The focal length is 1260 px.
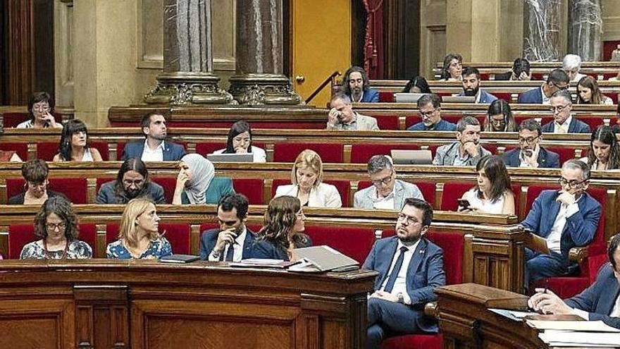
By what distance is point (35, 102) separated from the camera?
35.9ft

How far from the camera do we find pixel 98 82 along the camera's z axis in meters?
11.3

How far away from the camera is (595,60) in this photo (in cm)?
1834

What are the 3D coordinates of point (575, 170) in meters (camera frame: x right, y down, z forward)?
(1.48, -0.02, 7.01)

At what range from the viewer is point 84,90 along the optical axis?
1141 cm

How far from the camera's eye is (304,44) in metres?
18.0

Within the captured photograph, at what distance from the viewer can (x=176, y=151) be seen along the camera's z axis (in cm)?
929

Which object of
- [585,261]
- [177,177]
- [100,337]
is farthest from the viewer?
[177,177]

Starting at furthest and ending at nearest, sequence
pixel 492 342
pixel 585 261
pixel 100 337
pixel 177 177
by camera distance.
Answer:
pixel 177 177, pixel 585 261, pixel 100 337, pixel 492 342

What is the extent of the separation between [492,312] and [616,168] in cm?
374

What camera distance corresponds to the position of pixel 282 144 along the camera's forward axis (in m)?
9.61

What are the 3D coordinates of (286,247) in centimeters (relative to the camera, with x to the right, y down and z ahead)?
(-11, 35, 608)

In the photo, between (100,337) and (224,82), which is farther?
(224,82)

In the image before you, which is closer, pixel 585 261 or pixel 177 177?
pixel 585 261

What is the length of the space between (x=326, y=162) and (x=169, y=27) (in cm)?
228

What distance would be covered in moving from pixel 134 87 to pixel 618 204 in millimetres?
5615

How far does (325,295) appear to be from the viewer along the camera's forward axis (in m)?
5.06

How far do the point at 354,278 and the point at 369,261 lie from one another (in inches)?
49.0

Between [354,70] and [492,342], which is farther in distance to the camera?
[354,70]

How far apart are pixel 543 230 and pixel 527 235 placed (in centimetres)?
117

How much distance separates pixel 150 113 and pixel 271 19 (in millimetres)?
2089

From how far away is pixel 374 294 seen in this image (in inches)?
236

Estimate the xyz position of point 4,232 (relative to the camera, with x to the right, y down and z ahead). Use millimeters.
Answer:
(-1634, 309, 6730)
